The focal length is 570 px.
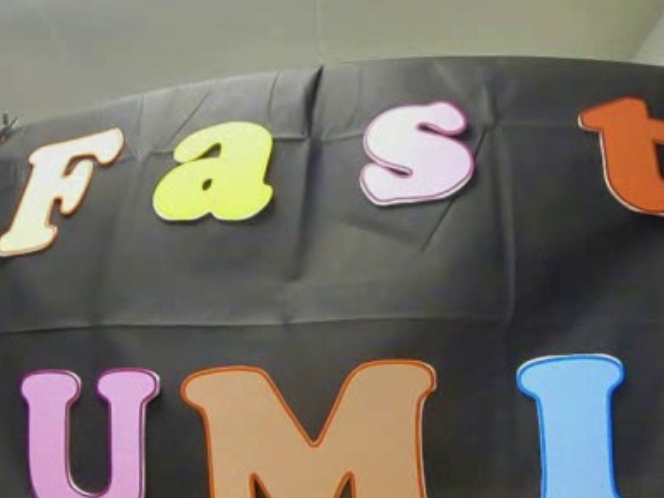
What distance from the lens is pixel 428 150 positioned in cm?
96.8

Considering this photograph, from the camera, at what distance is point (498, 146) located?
37.27 inches

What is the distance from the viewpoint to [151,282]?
0.939 meters

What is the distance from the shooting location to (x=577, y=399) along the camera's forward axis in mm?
685

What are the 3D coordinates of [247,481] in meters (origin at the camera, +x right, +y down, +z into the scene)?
(-0.123, 0.352, 0.712)

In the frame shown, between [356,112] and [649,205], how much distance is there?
0.566 metres

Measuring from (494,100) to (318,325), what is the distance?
594mm

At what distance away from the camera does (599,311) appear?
0.751m

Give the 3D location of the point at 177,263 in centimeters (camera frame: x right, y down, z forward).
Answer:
(-26.3, 1.6, 95.5)

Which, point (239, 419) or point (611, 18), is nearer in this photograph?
point (239, 419)

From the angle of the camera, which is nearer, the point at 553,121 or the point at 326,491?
the point at 326,491

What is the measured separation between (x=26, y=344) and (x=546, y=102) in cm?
107.3

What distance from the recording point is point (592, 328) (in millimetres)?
738

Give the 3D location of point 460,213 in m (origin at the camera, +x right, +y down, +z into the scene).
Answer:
(0.197, -0.069, 0.874)

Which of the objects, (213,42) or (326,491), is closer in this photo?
(326,491)

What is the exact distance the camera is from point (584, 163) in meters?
0.901

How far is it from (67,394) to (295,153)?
0.620m

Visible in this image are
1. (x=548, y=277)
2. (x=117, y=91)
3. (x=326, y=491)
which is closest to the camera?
(x=326, y=491)

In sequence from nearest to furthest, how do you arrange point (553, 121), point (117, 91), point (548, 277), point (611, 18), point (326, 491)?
point (326, 491) → point (548, 277) → point (553, 121) → point (611, 18) → point (117, 91)

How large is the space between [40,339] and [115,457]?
302 mm

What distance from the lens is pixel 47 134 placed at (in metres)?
1.258

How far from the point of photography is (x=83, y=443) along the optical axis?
803 millimetres

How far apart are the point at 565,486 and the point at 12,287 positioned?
1.057 meters
